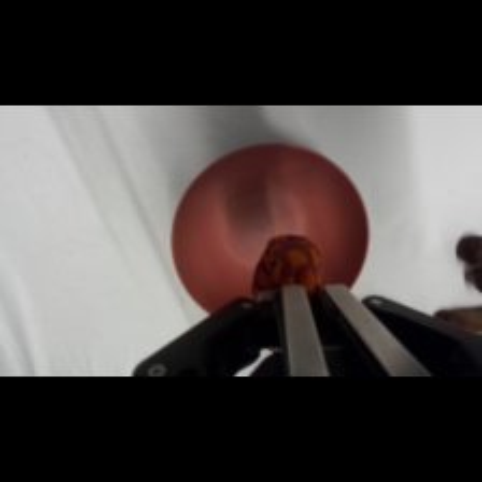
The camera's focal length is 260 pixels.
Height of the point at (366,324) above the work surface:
0.203 metres
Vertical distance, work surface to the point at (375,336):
0.209 metres
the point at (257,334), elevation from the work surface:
0.184 metres
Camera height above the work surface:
0.278 metres
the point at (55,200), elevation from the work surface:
0.000 metres
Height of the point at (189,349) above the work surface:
0.206 metres
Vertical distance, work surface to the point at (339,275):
0.046 metres
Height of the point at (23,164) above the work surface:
0.000 metres
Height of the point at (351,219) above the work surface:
0.047 metres
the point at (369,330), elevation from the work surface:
0.206 metres
